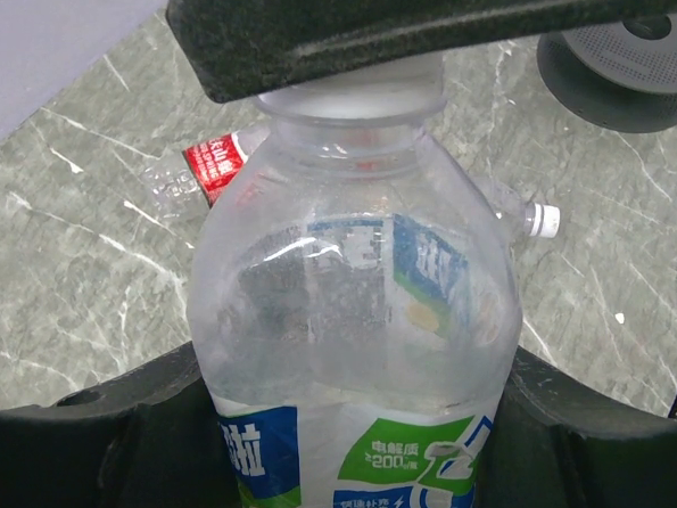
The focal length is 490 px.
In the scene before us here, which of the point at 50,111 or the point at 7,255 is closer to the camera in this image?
the point at 7,255

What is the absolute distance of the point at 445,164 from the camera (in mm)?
85

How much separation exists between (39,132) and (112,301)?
22.0 cm

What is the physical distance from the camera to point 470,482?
9.1 cm

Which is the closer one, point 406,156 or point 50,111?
point 406,156

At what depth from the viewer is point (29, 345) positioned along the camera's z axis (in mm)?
466

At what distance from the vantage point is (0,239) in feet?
1.671

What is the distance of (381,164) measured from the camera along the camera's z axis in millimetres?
78

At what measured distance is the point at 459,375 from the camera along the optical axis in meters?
0.080

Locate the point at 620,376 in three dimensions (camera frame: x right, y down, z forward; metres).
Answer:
(0.256, 0.111, 0.420)

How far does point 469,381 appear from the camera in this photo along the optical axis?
0.081m

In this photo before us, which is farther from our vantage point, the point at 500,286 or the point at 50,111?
the point at 50,111

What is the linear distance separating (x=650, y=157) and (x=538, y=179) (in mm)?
132

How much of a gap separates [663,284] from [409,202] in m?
0.485

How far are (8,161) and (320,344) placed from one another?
58.9 cm

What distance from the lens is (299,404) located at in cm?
8.2

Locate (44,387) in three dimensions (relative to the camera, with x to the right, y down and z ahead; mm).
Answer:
(-253, 116, 451)

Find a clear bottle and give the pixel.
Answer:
(356, 320)
